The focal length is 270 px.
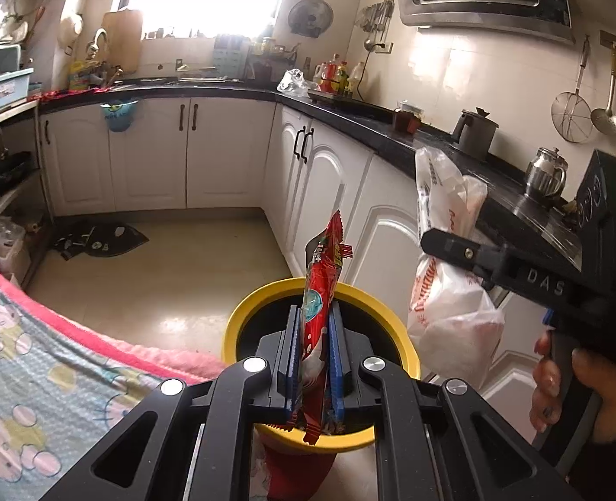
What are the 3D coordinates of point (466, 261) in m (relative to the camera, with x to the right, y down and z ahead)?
(0.094, 0.007, 0.139)

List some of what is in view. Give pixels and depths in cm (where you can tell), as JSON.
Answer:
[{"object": "white plastic bag", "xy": [453, 321], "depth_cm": 11.7}, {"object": "red snack wrapper", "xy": [325, 270], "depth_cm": 12.4}, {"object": "kettle", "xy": [476, 133], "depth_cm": 66.3}, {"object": "dark mat", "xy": [103, 239], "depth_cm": 106.5}, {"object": "cartoon-print blanket", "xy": [29, 357]}]

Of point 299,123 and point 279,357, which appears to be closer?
point 279,357

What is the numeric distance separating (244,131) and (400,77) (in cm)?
85.4

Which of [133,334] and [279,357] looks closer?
[279,357]

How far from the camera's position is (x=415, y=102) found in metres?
1.058

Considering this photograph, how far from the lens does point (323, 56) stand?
56.84 inches

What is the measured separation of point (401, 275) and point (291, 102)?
79.2 centimetres

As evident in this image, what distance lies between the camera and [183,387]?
0.065 m

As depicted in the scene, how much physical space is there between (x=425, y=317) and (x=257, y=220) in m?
1.433

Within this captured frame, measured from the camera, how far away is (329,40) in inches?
55.39

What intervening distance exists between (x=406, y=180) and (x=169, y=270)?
1024 mm

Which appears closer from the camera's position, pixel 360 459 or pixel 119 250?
pixel 360 459

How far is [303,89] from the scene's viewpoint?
1142mm

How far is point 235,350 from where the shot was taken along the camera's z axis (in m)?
0.300

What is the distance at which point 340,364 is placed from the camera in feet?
0.261

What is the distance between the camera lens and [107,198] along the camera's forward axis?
107.8 cm

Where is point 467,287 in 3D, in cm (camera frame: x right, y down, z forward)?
(8.7, 2.0, 12.6)
